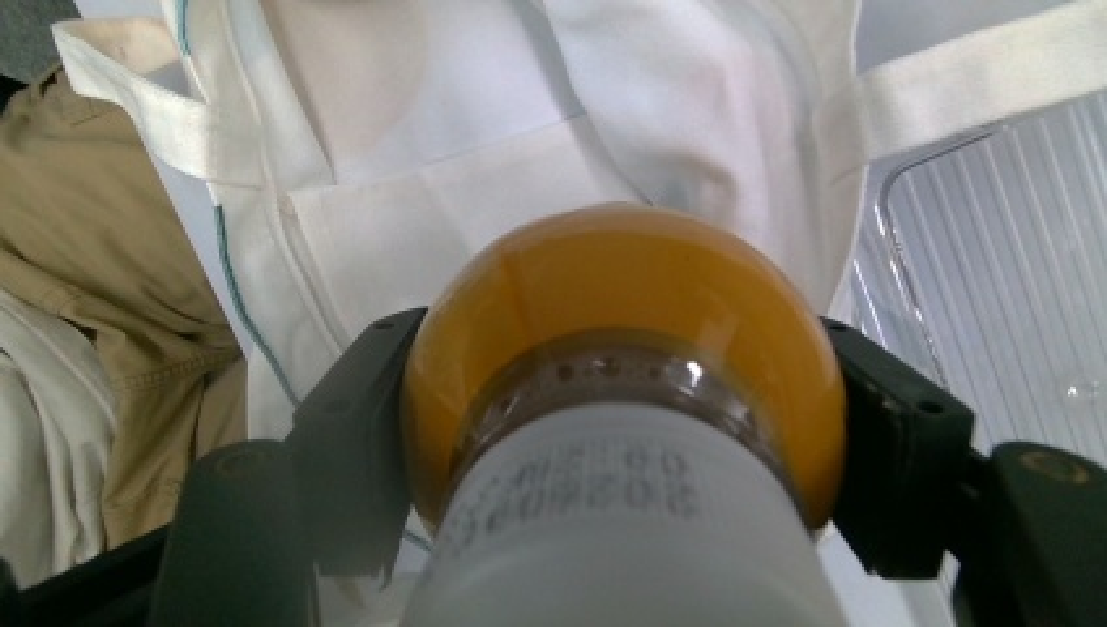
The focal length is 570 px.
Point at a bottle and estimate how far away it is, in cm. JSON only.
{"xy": [625, 398], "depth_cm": 6.7}
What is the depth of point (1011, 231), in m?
0.231
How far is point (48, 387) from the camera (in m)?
0.337
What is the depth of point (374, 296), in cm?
24.0
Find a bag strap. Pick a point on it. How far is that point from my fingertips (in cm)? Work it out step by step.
Where the fingertips would meet: pixel (597, 346), depth ≈ 11.2 cm
Bag strap: pixel (1027, 64), depth ≈ 14.2 cm
Forward = object depth − fingertip depth = 14.2 − 11.2 = 3.0 cm
Right of the fingertips ≈ 11.1 cm
Down from the fingertips ≈ -6.9 cm
Total distance = √(forward² + right² + down²) = √(3.0² + 11.1² + (-6.9)²) = 13.4 cm
